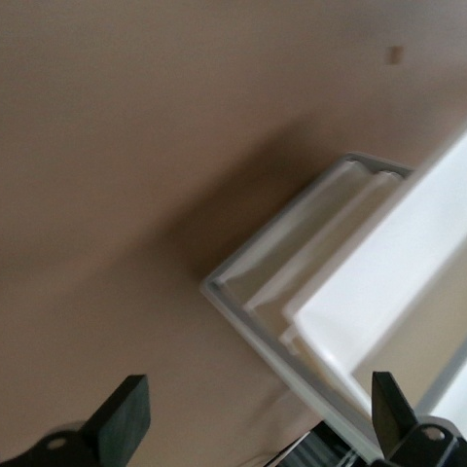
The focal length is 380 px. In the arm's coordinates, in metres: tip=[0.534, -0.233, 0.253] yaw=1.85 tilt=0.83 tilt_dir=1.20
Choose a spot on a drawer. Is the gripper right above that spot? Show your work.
Drawer: pixel (429, 282)
Going straight down, the gripper lands at: (82, 194)
Error right in the image ≈ 0.247 m
Error up in the image ≈ -0.104 m
Image right, in the arm's axes = (cos(yaw), sin(yaw)) = (cos(1.85), sin(1.85)) = (-0.276, 0.961)
Image up, in the arm's axes = (-sin(yaw), cos(yaw)) = (-0.961, -0.276)
Move = error right · image right + error up · image up = 0.247 · (-0.276, 0.961) + (-0.104) · (-0.961, -0.276) = (0.032, 0.266) m
New position = tip + move = (0.534, -0.233) + (0.032, 0.266) = (0.566, 0.033) m
Length of the move = √(0.032² + 0.266²) = 0.268 m
Lined up (within 0.02 m)? 0.268 ≥ 0.02, so no
